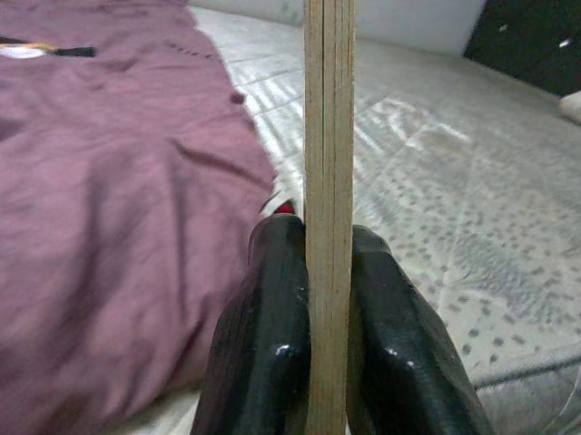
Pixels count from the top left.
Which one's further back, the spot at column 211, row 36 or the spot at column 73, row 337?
The spot at column 211, row 36.

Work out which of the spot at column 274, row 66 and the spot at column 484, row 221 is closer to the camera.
The spot at column 484, row 221 is nearer the lens.

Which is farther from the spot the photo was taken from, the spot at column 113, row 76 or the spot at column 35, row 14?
The spot at column 35, row 14 is more distant.

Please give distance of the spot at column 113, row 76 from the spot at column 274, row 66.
Somewhere around 36.9 cm.

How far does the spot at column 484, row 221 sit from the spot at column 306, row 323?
Approximately 36.6 cm.

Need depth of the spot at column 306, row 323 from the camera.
The spot at column 306, row 323 sits about 6.0 cm away.

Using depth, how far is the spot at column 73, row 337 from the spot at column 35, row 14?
Around 60.6 cm, point to point.

